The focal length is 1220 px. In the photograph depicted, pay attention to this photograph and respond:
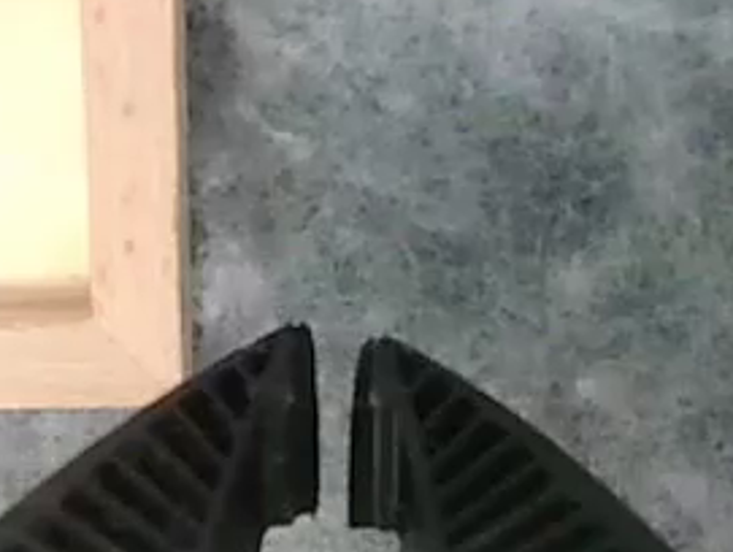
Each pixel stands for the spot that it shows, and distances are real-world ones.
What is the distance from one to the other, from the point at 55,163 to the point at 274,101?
0.03m

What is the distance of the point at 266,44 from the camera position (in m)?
0.14

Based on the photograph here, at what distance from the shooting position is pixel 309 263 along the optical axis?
142mm

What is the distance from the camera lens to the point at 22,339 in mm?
135

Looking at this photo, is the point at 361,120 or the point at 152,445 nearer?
the point at 152,445

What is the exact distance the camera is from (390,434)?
0.389 feet

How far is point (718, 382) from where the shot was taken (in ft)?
0.47

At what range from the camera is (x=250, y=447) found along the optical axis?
113 mm

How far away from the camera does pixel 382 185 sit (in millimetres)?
140

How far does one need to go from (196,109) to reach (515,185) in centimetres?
3.8

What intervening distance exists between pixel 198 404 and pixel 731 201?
0.07m

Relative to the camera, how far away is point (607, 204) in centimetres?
14.0

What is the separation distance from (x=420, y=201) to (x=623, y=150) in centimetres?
2.4

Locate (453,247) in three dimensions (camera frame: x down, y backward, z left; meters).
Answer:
(-0.003, -0.141, -0.010)

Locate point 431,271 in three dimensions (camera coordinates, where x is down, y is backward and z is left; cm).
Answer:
(0.0, -14.2, -0.8)

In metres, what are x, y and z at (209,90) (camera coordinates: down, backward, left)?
(-0.021, -0.138, 0.018)

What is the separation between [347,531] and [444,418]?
0.119 feet

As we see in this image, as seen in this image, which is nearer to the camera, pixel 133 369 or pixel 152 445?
pixel 152 445

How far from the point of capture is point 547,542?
101 millimetres

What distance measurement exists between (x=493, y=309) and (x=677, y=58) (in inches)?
1.42

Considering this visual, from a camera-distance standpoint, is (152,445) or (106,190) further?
(106,190)
